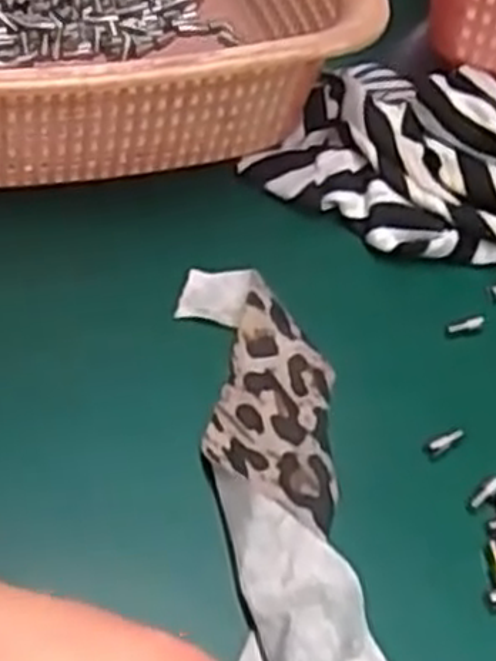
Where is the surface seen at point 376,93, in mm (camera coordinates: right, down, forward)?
(54, -100, 429)

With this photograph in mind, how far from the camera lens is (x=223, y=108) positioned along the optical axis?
1.225 feet

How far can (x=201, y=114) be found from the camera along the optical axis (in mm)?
372

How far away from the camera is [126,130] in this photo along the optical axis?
365mm

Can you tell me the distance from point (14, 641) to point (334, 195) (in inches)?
9.46

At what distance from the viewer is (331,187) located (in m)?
0.40

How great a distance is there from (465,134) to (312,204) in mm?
67

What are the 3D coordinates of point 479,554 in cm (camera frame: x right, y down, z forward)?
(6.8, 6.6, 31.6)

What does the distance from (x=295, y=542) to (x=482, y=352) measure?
0.12 metres

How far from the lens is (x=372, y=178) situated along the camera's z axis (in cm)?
39.9

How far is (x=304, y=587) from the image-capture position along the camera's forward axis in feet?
0.94

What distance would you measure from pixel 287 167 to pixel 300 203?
0.02 m

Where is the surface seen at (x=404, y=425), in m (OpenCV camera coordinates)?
(0.051, 0.031, 0.345)

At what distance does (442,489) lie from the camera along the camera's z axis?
33.1 cm

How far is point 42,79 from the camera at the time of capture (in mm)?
321

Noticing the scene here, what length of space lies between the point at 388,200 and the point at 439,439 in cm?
10.2

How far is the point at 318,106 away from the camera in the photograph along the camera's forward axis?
42.0 cm
